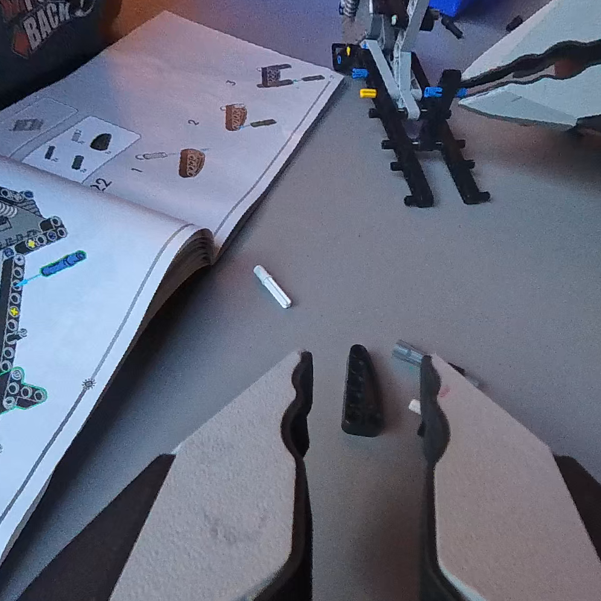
The distance from the camera to point (11,207) is 8.1 inches.
The scene depth at point (285,474) is 3.4 inches.
From the lens, point (77,240) is about 7.8 inches away.
Point (483,68) appears at a camera distance of 11.0 inches.
